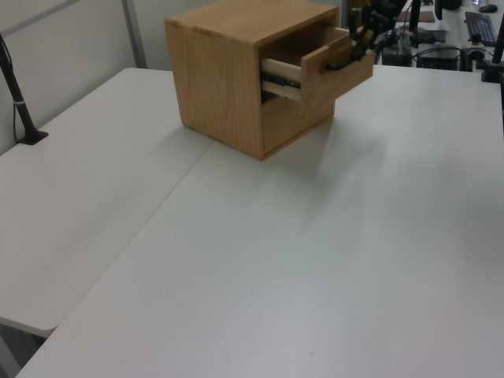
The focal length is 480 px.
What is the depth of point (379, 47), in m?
1.11
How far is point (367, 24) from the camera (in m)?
1.09
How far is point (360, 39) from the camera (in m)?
1.12
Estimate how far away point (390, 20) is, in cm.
107.4
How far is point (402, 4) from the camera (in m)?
1.04
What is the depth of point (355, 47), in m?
1.14
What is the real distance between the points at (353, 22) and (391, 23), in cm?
8.4
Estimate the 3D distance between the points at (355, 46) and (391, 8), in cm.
12.7
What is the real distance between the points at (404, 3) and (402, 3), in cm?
0.6
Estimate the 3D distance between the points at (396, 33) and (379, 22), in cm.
4.6
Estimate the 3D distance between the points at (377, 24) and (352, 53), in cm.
8.8
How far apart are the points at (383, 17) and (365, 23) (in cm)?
3.9
